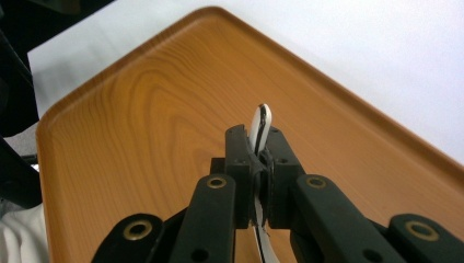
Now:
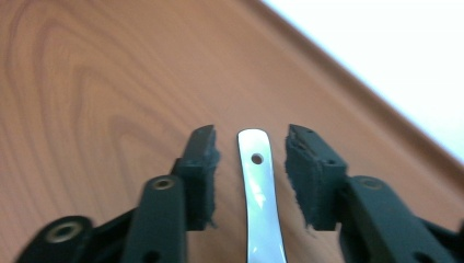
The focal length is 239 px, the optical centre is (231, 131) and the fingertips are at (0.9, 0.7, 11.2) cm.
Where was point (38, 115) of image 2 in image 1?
[147, 149]
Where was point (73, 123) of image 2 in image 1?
[170, 154]
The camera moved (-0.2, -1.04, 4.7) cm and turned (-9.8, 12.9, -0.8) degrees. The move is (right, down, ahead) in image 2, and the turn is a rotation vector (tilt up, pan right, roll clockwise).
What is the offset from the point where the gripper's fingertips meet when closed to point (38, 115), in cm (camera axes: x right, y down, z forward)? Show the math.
In image 1: (147, 149)
Lens distortion: small
Without the rotation = (147, 149) rotated by (9.8, -12.9, 0.8) degrees = (80, 106)
Shift in x = 80 − 38 = 42 px
Pixels from centre = 80 − 231 = -151 px
Depth = (focal length × move right − pixels from centre × move ahead) ÷ shift = (239 × (-0.2) − (-151) × 4.7) ÷ 42 = (-47.8 − (-709.7)) ÷ 42 = 661.9 ÷ 42 = 15.8 cm
Right of the camera ≈ -12.9 cm
Down from the camera ≈ -1.0 cm
Offset = (right, down, depth) − fingertips = (-12.9, -1.0, 15.8) − (0.9, 0.7, 11.2) = (-13.8, -1.7, 4.6) cm
If I closed now, would that point be between the fingertips? no
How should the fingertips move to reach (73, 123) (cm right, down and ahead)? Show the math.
In image 1: (170, 154)
Lens distortion: small
Without the rotation = (170, 154) rotated by (9.8, -12.9, 0.8) degrees = (108, 112)
Shift in x = 108 − 73 = 35 px
Pixels from centre = 108 − 231 = -123 px
Depth = (focal length × move right − pixels from centre × move ahead) ÷ shift = (239 × (-0.2) − (-123) × 4.7) ÷ 35 = (-47.8 − (-578.1)) ÷ 35 = 530.3 ÷ 35 = 15.2 cm
Right of the camera = (x − centre x) × depth ÷ focal length = (73 − 231) × 15.2 ÷ 239 = -10.0 cm
Down from the camera = (y − centre y) × depth ÷ focal length = (123 − 131) × 15.2 ÷ 239 = -0.5 cm
Offset = (right, down, depth) − fingertips = (-10.0, -0.5, 15.2) − (0.9, 0.7, 11.2) = (-10.9, -1.2, 4.0) cm
If I closed now, would that point be between the fingertips? no
